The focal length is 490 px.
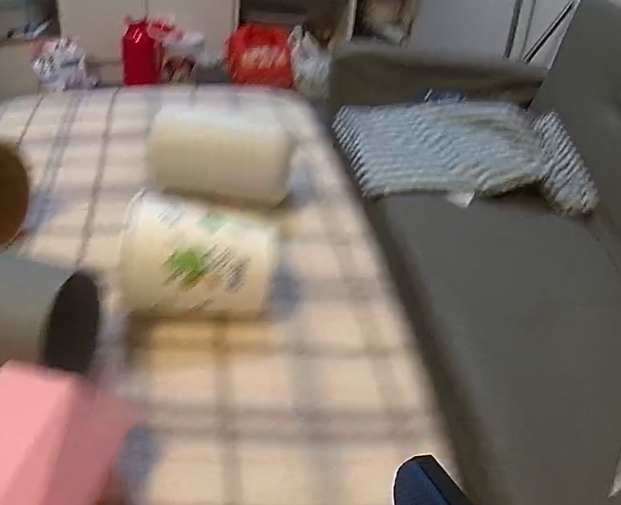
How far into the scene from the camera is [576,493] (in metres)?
0.46

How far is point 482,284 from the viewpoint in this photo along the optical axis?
0.69 m

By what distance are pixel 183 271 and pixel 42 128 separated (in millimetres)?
324

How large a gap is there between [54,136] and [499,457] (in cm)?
58.9

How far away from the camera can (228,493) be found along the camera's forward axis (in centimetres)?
20.8

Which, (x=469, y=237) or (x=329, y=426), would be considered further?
(x=469, y=237)

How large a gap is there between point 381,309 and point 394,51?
909 mm

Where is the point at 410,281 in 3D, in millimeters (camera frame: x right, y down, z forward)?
(150, 40, 717)

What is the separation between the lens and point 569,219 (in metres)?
0.90

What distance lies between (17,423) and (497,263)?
2.348 ft

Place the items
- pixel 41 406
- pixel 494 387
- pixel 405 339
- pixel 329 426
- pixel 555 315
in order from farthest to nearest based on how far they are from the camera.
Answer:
pixel 555 315 → pixel 494 387 → pixel 405 339 → pixel 329 426 → pixel 41 406

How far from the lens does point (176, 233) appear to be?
25.3cm

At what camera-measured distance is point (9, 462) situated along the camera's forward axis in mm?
143

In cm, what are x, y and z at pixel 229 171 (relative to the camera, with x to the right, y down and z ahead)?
(-5.8, -5.9, 35.2)

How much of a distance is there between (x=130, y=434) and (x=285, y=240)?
185mm

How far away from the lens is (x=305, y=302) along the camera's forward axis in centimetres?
31.4

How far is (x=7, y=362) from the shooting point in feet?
0.62

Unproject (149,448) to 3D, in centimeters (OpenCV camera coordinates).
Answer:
(-7.7, 9.7, 21.8)

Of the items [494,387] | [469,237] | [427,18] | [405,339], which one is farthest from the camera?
[427,18]

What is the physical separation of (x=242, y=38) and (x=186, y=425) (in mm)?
1767

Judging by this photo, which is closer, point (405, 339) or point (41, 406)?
point (41, 406)

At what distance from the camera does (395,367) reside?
0.938 ft

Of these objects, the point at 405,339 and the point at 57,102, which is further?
the point at 57,102
